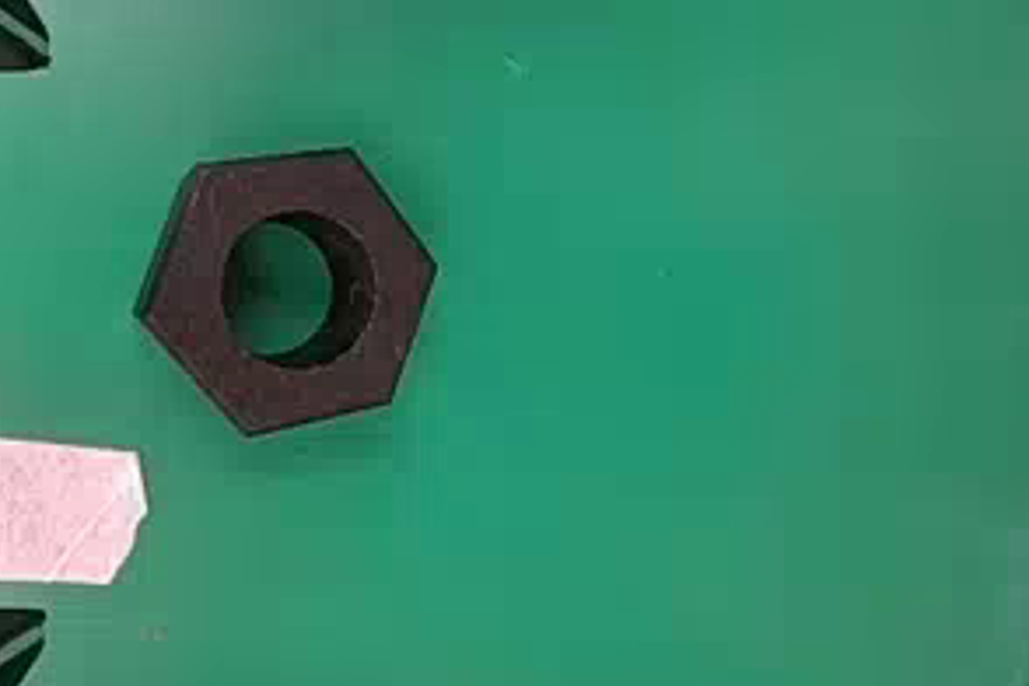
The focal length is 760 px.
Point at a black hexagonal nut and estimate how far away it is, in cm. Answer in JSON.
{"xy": [316, 190], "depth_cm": 24.4}
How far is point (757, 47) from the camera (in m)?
0.380
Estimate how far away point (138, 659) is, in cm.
28.0
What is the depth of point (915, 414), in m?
0.436
